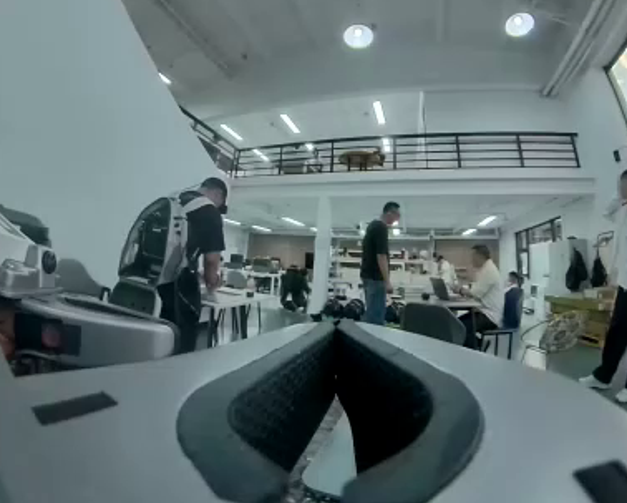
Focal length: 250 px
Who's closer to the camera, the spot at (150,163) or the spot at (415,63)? The spot at (150,163), it seems.
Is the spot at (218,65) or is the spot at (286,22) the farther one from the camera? The farther one is the spot at (218,65).
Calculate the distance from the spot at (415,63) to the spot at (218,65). Around 4.42 metres, point to point.
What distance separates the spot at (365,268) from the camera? Around 2.86 metres.
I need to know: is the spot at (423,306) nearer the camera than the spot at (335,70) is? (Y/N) Y
